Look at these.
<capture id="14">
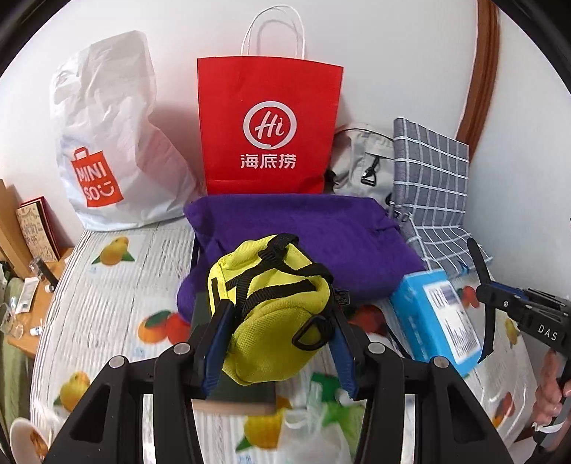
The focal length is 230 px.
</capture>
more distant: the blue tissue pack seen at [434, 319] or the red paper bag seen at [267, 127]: The red paper bag.
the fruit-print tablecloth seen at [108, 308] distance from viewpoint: 23 centimeters.
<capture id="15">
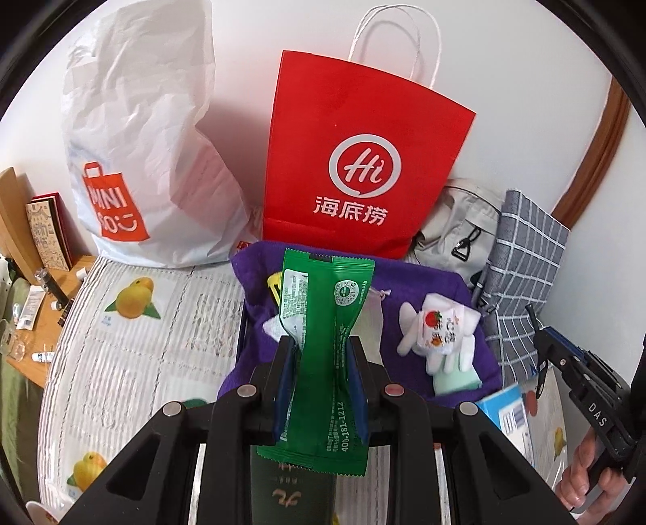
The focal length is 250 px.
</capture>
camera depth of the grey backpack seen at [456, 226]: 35 centimeters.
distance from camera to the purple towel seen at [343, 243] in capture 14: 38 centimeters.
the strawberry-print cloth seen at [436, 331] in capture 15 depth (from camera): 28 centimeters.
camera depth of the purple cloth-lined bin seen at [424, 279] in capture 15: 37 centimeters.
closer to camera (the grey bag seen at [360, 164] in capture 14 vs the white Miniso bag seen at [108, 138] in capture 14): The white Miniso bag.
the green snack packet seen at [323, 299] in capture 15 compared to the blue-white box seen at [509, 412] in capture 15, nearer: The green snack packet.
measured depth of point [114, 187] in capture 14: 26 centimeters.
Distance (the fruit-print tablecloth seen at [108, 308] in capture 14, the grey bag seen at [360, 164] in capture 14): 50 centimeters.
